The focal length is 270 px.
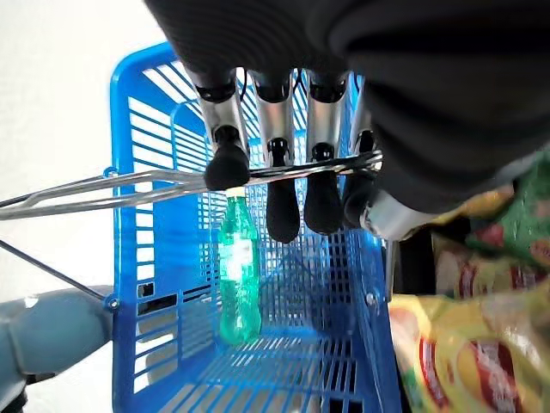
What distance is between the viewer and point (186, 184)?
13.8cm

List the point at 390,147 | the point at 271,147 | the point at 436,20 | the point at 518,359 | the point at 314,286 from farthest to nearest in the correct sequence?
the point at 314,286
the point at 518,359
the point at 271,147
the point at 390,147
the point at 436,20

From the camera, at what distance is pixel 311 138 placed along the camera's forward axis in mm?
130

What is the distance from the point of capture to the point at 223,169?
0.363 ft

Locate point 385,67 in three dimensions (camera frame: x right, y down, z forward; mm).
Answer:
(20, -29, 51)

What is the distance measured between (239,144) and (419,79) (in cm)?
8.6

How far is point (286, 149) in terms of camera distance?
0.131 meters

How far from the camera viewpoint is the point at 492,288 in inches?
14.79

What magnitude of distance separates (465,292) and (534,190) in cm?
17.6

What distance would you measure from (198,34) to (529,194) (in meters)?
0.495

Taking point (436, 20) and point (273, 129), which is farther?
point (273, 129)

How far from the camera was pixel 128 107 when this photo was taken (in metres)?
0.309

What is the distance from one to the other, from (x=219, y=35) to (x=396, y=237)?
0.085 metres

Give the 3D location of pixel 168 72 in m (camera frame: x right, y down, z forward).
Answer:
(-0.135, -0.180, 0.325)

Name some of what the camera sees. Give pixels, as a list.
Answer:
- green bottle [236, 270]

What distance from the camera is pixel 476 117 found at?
49 millimetres

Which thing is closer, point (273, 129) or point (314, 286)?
point (273, 129)

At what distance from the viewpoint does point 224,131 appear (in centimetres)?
12.0
